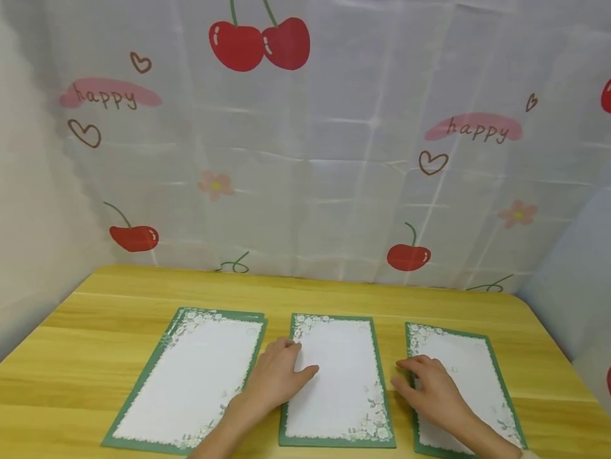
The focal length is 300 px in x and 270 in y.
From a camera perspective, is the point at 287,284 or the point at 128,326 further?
the point at 287,284

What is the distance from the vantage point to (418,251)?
0.66 meters

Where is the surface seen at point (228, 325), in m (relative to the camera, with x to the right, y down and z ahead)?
(-0.147, 0.206, 0.596)

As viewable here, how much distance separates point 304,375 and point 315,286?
263 millimetres

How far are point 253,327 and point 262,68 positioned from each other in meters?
0.50

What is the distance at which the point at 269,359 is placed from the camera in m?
0.46

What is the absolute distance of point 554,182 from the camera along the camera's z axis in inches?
21.06

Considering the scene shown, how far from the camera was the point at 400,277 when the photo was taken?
2.317 ft

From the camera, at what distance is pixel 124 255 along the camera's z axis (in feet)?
2.37

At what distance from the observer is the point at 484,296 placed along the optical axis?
693 mm

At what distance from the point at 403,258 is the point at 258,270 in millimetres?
335

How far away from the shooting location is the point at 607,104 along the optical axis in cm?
45.1

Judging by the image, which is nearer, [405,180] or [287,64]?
[287,64]

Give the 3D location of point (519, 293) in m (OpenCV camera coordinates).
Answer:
(0.515, 0.171, 0.695)

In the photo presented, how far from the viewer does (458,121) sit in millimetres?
485

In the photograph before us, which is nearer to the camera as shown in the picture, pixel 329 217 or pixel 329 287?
pixel 329 217

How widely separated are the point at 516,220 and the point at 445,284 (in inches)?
8.83

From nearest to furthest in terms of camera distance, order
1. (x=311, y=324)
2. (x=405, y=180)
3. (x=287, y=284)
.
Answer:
(x=405, y=180) → (x=311, y=324) → (x=287, y=284)

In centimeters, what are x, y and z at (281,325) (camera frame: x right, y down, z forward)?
(-4.7, 21.0, 60.6)

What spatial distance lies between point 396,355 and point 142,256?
1.971ft

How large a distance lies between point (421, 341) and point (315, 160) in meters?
0.44

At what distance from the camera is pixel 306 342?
1.884ft

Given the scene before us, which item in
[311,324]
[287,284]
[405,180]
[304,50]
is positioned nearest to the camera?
[304,50]
